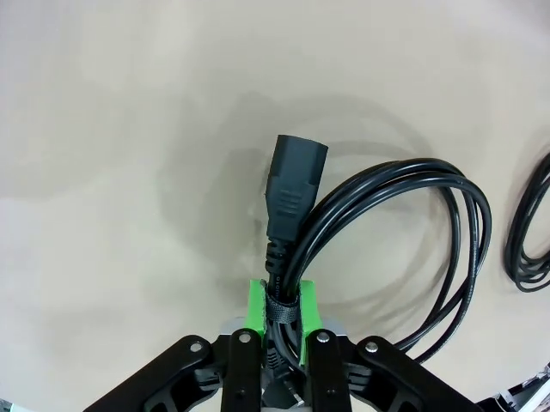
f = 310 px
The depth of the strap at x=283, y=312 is 13.1 centimeters.
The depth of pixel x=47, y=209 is 14.2 centimeters.
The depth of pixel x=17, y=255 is 14.9 centimeters.
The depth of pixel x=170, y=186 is 15.0 centimeters.
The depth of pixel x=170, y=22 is 11.7 centimeters.
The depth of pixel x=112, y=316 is 17.8 centimeters.
